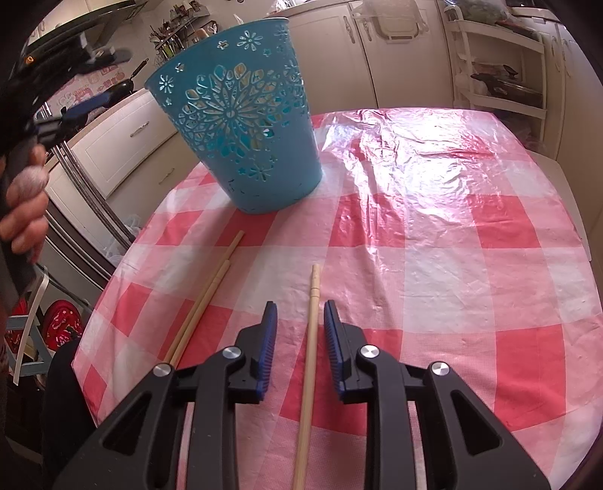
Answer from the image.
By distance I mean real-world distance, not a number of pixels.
How far off is the point at (166, 135) from the point at (244, 320)? Roughly is fine.
Approx. 139 cm.
How far do you reckon the point at (429, 346) is from the point at (198, 109)? Roughly is fine.
Approx. 20 cm.
How far does the point at (252, 408) lie from the point of view of this shot? Roughly is fine.
Approx. 10 cm.
What is the distance between the point at (252, 408) and the point at (305, 286), measured point to point? Roughly is fine.
Approx. 8 cm.
What depth would a depth sensor at the camera report for the point at (305, 286)? Roughly is fine.
Approx. 15 cm.
